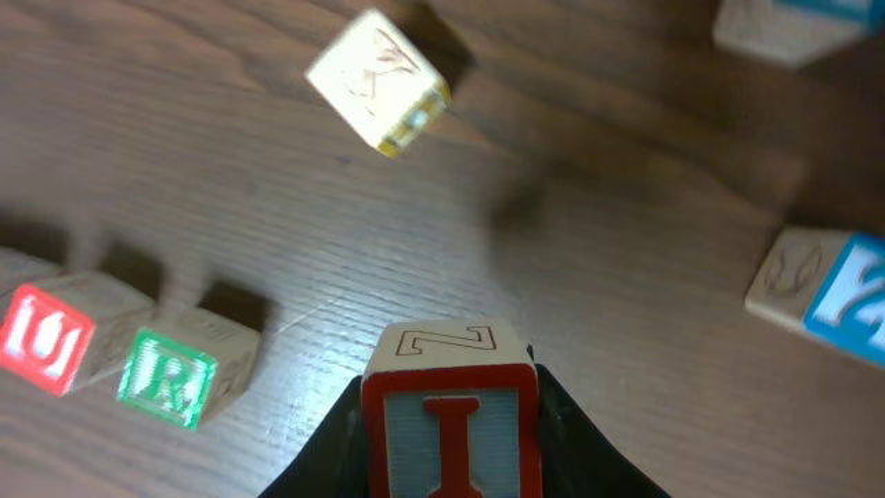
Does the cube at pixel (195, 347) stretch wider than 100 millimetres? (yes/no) No
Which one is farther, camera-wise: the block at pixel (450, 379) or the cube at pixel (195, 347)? The cube
